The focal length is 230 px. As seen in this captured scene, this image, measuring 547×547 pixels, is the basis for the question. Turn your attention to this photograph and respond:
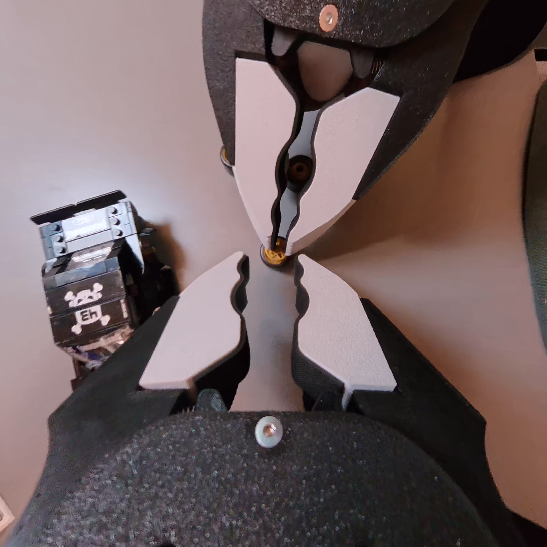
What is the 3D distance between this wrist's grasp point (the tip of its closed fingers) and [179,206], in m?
0.09

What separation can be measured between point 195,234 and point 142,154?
0.08 m

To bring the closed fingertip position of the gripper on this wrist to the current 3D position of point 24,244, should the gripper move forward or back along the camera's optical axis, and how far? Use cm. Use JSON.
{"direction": "forward", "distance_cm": 4.0}

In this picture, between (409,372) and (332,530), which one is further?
(409,372)

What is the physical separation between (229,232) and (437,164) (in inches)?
6.66

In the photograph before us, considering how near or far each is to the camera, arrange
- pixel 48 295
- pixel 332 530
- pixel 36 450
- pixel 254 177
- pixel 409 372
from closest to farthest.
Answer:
pixel 332 530 < pixel 409 372 < pixel 254 177 < pixel 48 295 < pixel 36 450

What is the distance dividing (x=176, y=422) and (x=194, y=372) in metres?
0.01

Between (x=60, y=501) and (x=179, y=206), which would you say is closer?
(x=60, y=501)

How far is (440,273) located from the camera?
17.1cm

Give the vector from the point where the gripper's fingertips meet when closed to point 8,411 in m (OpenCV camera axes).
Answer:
(-0.198, 0.113, 0.029)

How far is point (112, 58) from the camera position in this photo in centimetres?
19.4

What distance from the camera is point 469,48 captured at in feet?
0.55

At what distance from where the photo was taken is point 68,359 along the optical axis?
0.573 feet

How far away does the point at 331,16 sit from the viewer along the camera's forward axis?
0.241 feet

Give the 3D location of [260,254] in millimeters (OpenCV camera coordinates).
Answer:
(-9, -14, 164)

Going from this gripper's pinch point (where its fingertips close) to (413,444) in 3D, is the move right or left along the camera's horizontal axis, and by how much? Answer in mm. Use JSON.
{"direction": "right", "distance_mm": 31}

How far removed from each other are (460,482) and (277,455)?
3.7 centimetres

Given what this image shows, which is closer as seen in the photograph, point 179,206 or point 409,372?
point 409,372

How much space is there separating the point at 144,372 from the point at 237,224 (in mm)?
133

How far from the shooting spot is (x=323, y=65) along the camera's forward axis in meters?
0.10

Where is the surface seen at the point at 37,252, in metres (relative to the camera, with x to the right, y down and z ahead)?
(-0.188, -0.017, 0.182)

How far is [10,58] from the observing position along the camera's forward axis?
0.20 meters

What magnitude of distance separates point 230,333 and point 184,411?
2.5 centimetres

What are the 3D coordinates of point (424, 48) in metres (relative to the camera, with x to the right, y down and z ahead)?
(0.050, -0.074, 0.076)

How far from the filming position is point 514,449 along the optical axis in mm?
159

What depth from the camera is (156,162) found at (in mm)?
186

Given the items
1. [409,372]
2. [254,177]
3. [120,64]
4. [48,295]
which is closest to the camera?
[409,372]
